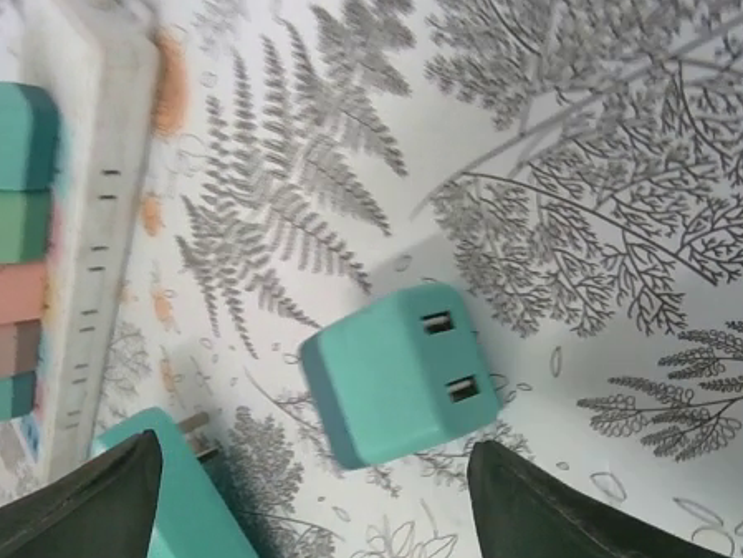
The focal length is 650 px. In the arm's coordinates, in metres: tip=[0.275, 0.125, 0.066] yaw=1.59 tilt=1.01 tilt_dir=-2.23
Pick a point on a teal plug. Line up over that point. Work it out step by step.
Teal plug: at (396, 375)
Where the gripper would land: (398, 423)
Offset right in the image ≈ -0.002 m
Offset up in the image ≈ 0.013 m
Image right, in the arm's axes = (cos(yaw), sin(yaw)) = (cos(1.59), sin(1.59)) = (-0.019, 1.000)
Image up, in the arm's axes = (-sin(yaw), cos(yaw)) = (-1.000, -0.019)
Move = offset right * image right + offset up * image up = -0.002 * (-0.019, 1.000) + 0.013 * (-1.000, -0.019) = (-0.013, -0.002) m
Target = tip + move = (0.275, 0.125) + (-0.013, -0.002) = (0.262, 0.123) m
Length of the move = sqrt((-0.013)^2 + (-0.002)^2) = 0.013 m
Already lined up (within 0.02 m)? 0.013 < 0.02, so yes
